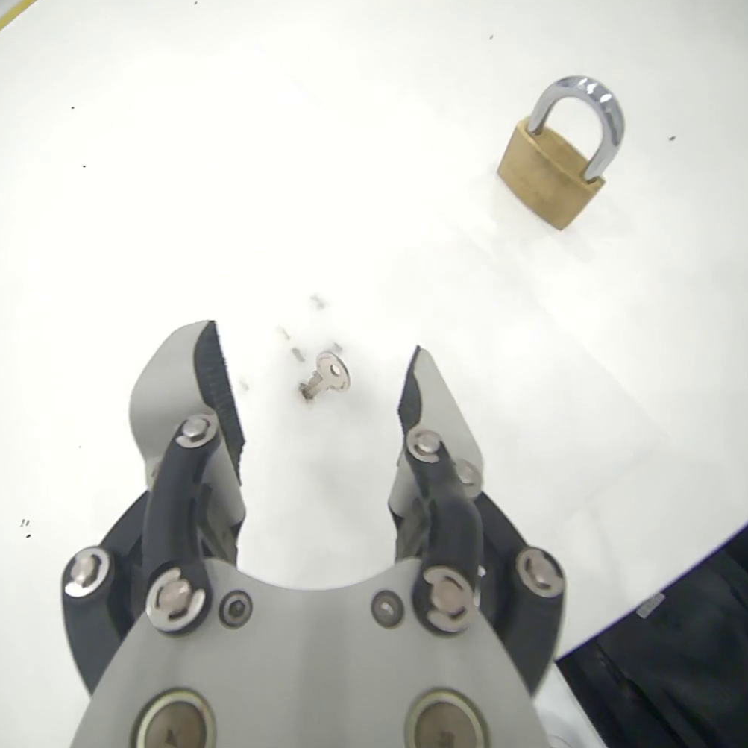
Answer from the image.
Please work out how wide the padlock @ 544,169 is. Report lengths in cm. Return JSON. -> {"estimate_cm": 3.8}
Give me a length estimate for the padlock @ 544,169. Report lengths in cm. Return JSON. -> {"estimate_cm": 5.8}
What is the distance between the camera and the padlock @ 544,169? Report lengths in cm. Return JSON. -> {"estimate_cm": 15.2}
